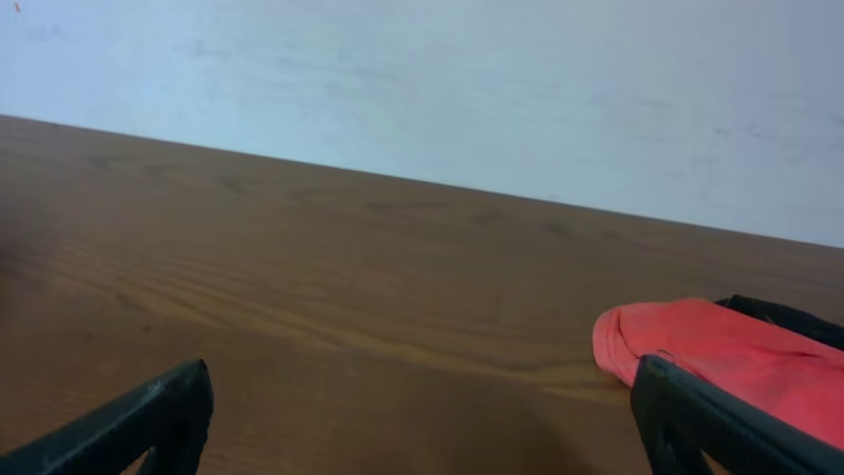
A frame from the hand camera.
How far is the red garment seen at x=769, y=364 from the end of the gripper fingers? Approximately 33.9 cm.
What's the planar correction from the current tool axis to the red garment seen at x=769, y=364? 25.5 cm to the right / 14.3 cm down.
